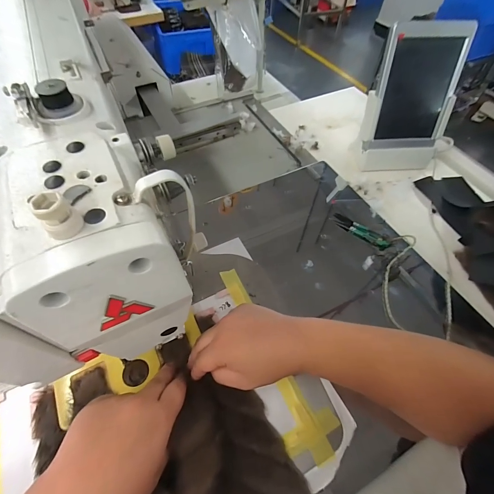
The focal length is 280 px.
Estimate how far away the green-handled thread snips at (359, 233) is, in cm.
49.6
